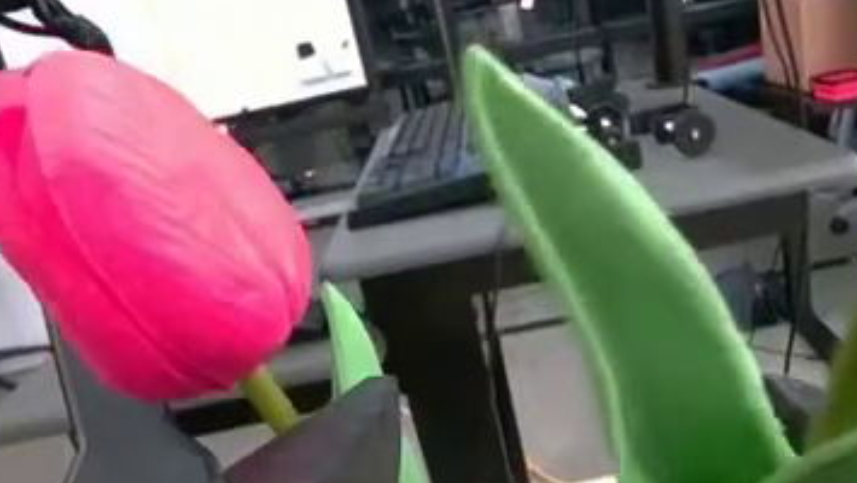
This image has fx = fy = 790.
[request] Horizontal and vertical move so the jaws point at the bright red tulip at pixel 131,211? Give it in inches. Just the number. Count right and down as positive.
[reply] (-2.1, -1.3)
